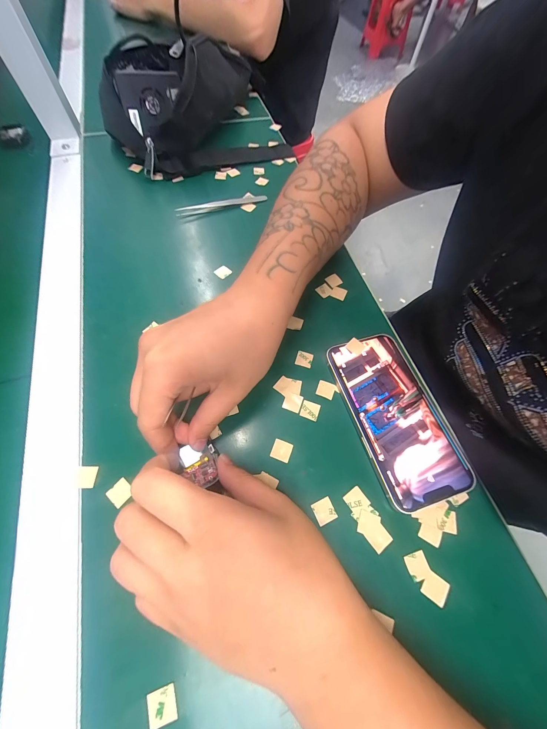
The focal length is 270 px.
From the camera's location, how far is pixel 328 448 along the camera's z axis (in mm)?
220

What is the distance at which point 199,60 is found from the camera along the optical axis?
348 millimetres

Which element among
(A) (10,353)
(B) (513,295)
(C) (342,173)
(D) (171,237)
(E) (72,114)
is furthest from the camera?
(A) (10,353)

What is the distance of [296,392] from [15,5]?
21.34 inches

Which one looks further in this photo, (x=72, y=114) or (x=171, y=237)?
(x=72, y=114)

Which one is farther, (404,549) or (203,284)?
(203,284)

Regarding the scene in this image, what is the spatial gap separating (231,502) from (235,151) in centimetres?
46.0

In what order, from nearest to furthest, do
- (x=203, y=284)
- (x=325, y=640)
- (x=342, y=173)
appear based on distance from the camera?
1. (x=325, y=640)
2. (x=342, y=173)
3. (x=203, y=284)

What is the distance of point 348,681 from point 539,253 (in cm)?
25.5

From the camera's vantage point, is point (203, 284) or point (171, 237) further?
point (171, 237)

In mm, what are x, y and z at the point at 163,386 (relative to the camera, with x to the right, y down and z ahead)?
(-63, 12, 154)

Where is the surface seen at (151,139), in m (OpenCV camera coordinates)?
(-0.160, -0.295, 0.351)

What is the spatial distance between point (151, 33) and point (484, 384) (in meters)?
1.078

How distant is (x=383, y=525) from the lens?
197 millimetres

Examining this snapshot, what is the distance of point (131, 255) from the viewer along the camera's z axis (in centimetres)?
31.5

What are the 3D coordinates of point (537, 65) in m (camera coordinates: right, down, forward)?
(0.160, -0.182, 0.163)

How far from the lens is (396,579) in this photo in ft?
0.603

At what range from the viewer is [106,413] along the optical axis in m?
0.224

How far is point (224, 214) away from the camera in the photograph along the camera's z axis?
0.343m

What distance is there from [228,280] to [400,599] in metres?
0.306

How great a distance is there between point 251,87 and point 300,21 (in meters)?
0.401

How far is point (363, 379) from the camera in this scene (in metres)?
0.241

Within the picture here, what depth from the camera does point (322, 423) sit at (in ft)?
0.749
